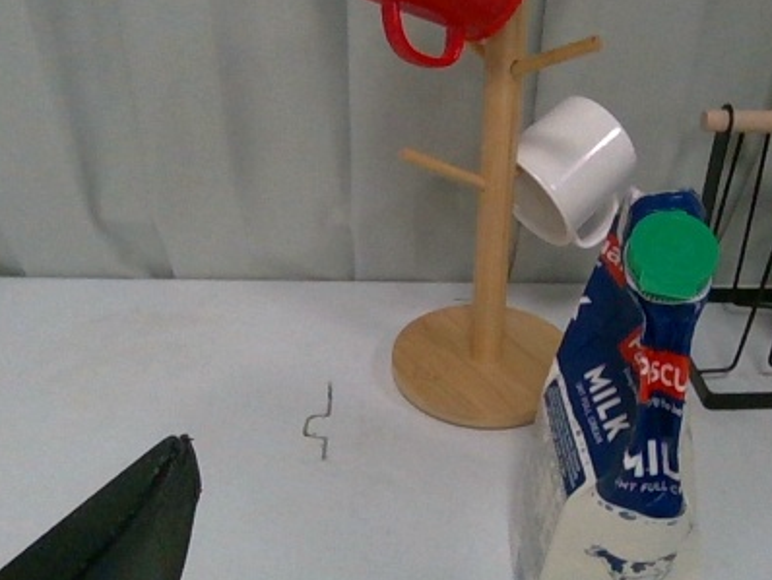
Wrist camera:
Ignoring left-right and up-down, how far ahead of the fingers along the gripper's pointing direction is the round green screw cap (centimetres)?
16.0 centimetres.
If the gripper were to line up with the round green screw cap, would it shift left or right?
Right.
